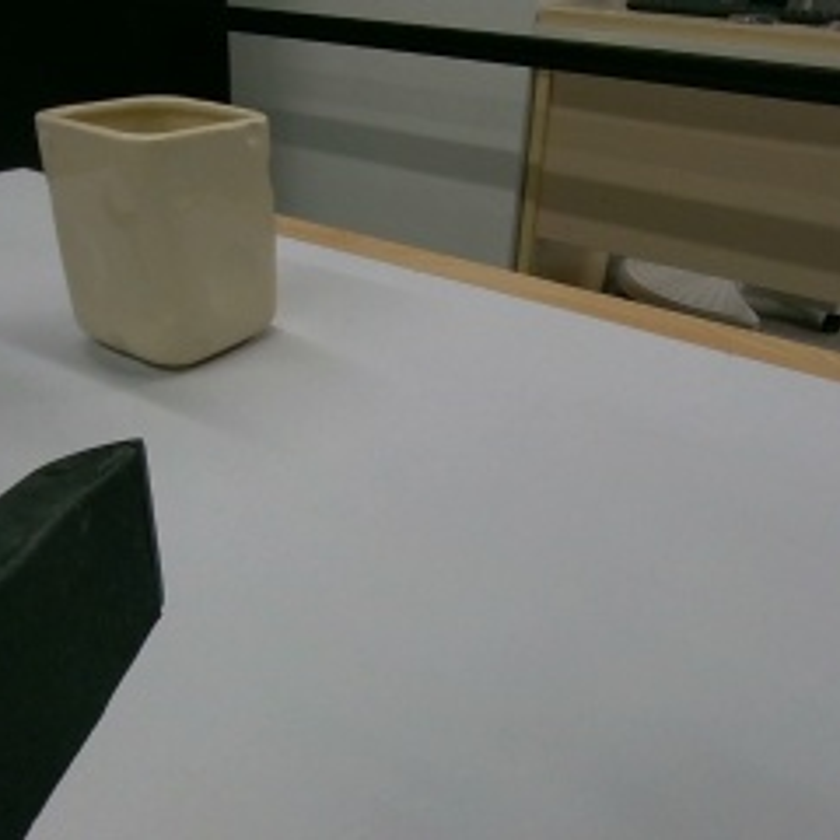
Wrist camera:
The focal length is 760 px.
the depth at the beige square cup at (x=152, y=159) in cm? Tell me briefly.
Somewhere near 30.0 centimeters.

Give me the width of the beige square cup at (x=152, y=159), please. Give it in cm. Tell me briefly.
roughly 9.5 centimeters

